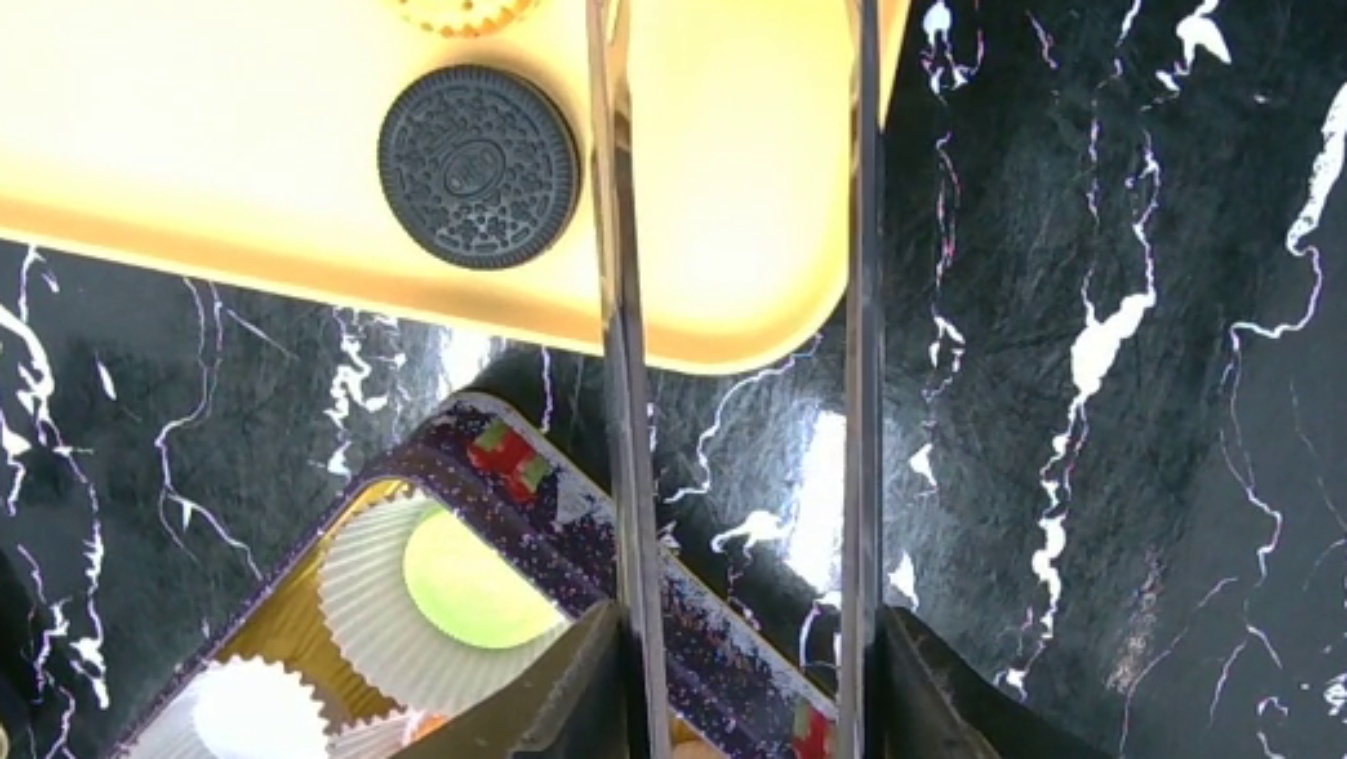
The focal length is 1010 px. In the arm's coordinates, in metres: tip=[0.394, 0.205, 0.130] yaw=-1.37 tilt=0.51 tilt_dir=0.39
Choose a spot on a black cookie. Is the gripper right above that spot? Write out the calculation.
Black cookie: pixel (478, 153)
Where the gripper would land: (802, 400)
Gap right in the image: about -0.072 m
Gap up in the image: about 0.062 m
Image right, in the arm's axes = (cos(yaw), sin(yaw)) = (cos(-1.37), sin(-1.37)) = (0.199, -0.980)
Image up, in the arm's axes = (-sin(yaw), cos(yaw)) = (0.980, 0.199)
Move = gap right * image right + gap up * image up = -0.072 * (0.199, -0.980) + 0.062 * (0.980, 0.199) = (0.046, 0.083) m
Goal = tip + move = (0.394, 0.205) + (0.046, 0.083) = (0.440, 0.288) m
Distance to move = sqrt(0.046^2 + 0.083^2) = 0.095 m
Lined up (within 0.02 m)? 0.095 >= 0.02, so no
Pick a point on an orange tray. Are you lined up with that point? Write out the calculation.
Orange tray: pixel (169, 63)
Where the gripper would land: (802, 400)
Gap right in the image: about -0.151 m
Gap up in the image: about 0.082 m
Image right, in the arm's axes = (cos(yaw), sin(yaw)) = (cos(-1.37), sin(-1.37)) = (0.199, -0.980)
Image up, in the arm's axes = (-sin(yaw), cos(yaw)) = (0.980, 0.199)
Move = gap right * image right + gap up * image up = -0.151 * (0.199, -0.980) + 0.082 * (0.980, 0.199) = (0.050, 0.164) m
Goal = tip + move = (0.394, 0.205) + (0.050, 0.164) = (0.444, 0.369) m
Distance to move = sqrt(0.050^2 + 0.164^2) = 0.171 m
Lined up (within 0.02 m)? 0.171 >= 0.02, so no
